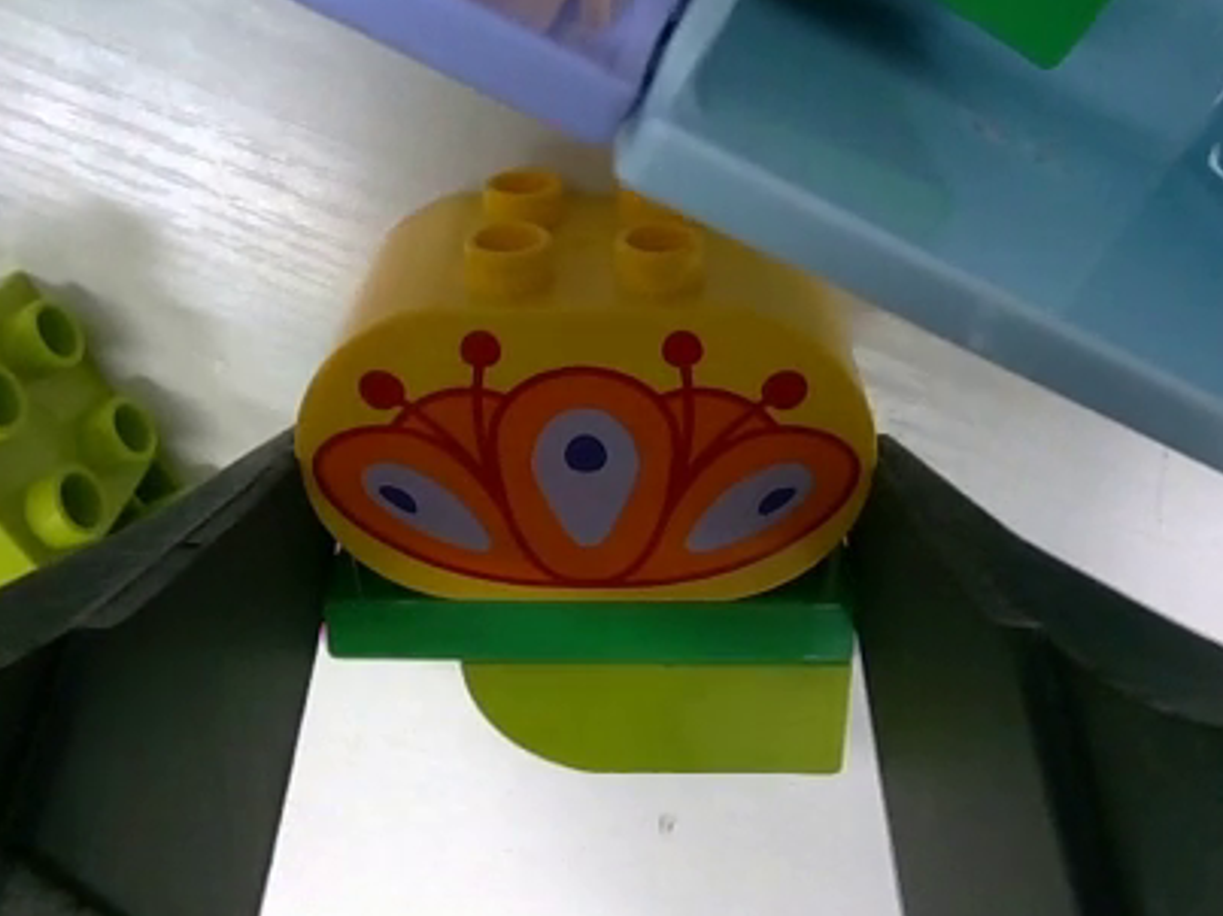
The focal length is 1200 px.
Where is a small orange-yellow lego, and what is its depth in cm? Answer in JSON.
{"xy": [581, 401], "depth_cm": 12.1}
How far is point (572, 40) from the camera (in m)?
0.063
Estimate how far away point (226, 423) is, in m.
0.163
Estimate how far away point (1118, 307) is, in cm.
7.6
